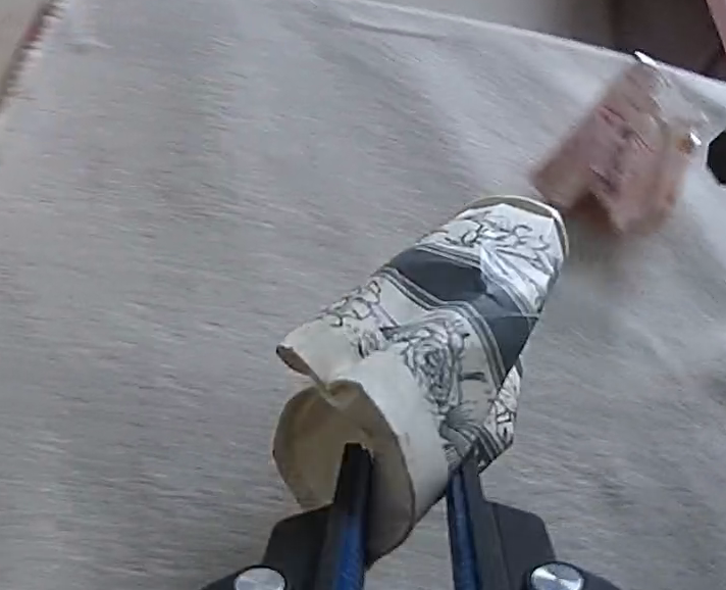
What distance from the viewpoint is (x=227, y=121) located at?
0.799 feet

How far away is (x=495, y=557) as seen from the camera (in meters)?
0.081

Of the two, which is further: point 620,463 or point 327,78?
point 327,78

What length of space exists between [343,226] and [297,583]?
0.533 ft

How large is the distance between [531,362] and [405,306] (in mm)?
102

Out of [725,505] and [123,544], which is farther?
[725,505]

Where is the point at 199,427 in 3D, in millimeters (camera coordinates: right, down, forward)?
(-48, 38, 177)

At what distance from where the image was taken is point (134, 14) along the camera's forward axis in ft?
0.884

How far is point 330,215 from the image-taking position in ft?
0.753

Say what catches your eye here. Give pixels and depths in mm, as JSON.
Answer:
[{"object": "crushed paper cup", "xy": [436, 359], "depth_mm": 117}]

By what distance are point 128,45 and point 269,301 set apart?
149mm

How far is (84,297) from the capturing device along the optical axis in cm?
18.9

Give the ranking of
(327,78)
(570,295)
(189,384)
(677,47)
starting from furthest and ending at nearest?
(677,47) > (327,78) > (570,295) > (189,384)

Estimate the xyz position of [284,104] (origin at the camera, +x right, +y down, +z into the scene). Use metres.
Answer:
(-0.034, -0.080, 0.256)

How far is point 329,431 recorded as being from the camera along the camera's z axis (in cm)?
11.2

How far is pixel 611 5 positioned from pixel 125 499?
149.1 centimetres

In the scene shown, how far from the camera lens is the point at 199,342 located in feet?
0.627

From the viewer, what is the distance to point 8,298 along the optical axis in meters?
0.181
